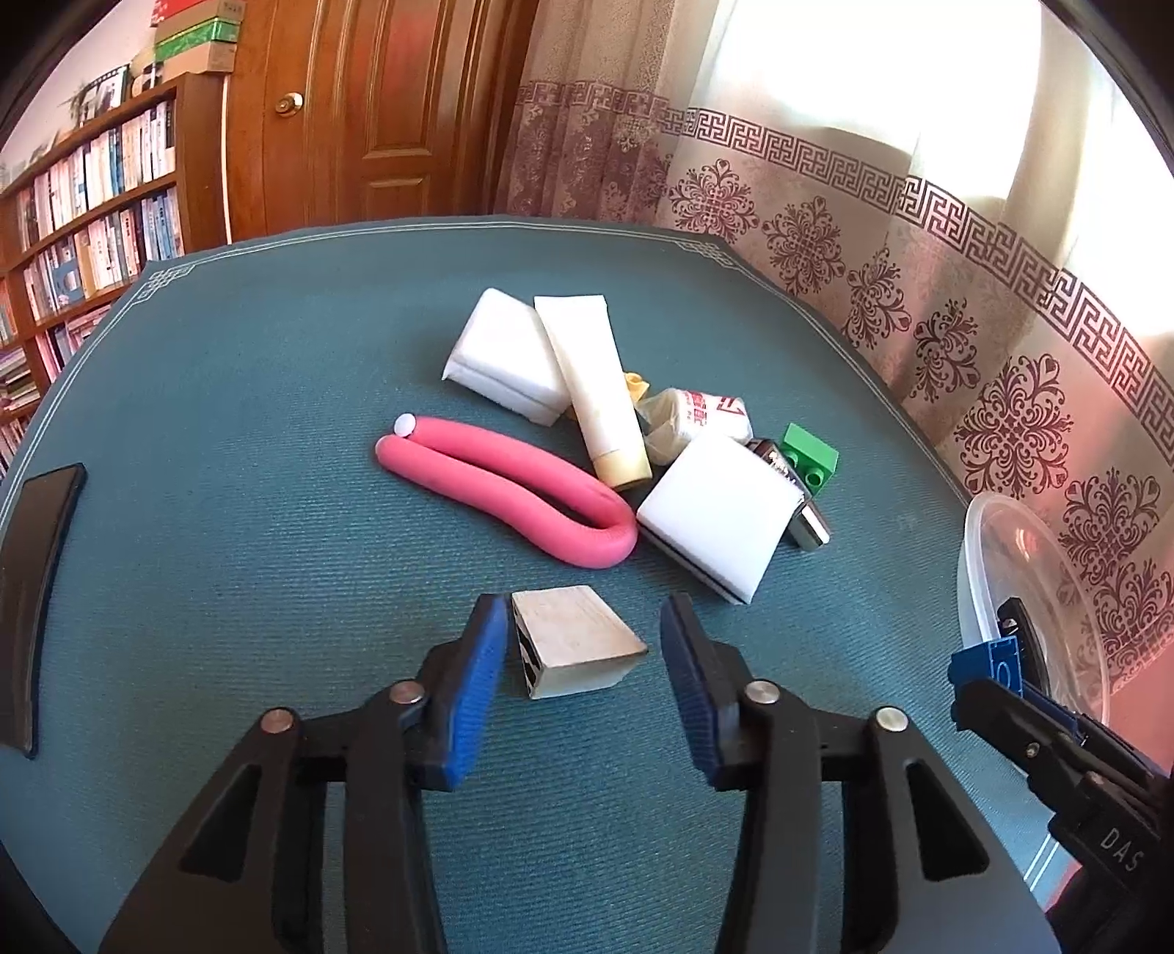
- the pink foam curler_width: 3 centimeters
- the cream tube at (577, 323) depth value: 20 centimeters
